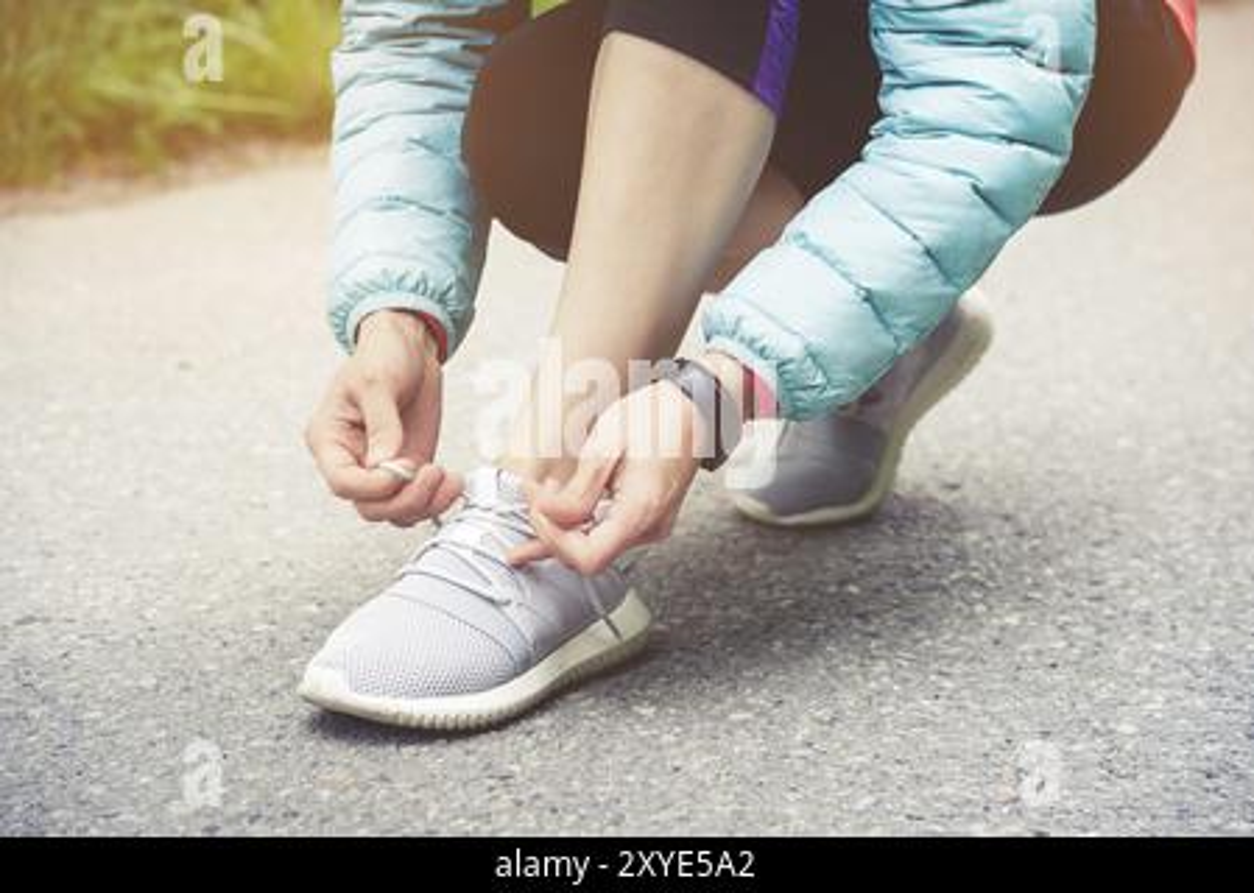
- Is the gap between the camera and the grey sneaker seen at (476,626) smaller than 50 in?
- No
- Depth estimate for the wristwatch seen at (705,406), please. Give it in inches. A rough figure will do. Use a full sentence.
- The distance from the camera to the wristwatch seen at (705,406) is 64 in.
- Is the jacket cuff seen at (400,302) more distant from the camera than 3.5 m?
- No
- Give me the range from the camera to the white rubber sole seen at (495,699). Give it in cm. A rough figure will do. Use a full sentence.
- In this image, the depth of the white rubber sole seen at (495,699) is roughly 166 cm.
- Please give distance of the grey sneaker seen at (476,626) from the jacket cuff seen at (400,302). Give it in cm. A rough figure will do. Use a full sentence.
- The distance separating the grey sneaker seen at (476,626) and the jacket cuff seen at (400,302) is roughly 22 cm.
